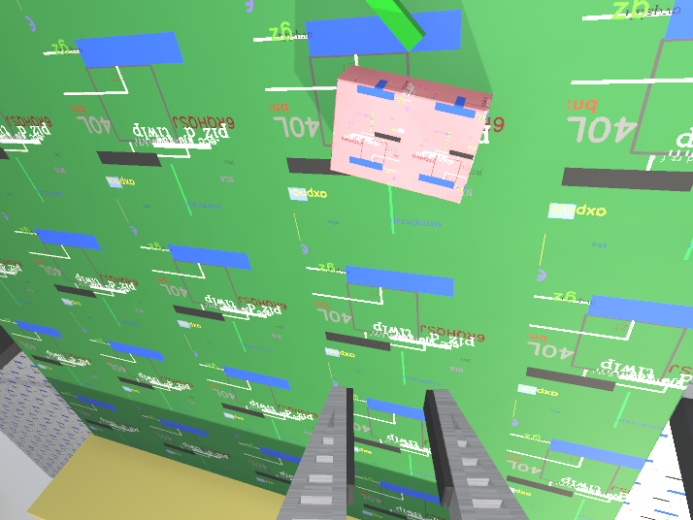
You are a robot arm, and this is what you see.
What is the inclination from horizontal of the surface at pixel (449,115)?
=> 0°
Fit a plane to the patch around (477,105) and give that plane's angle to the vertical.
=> 2°
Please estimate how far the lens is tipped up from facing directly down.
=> 44°
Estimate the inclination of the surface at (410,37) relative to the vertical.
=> 90°
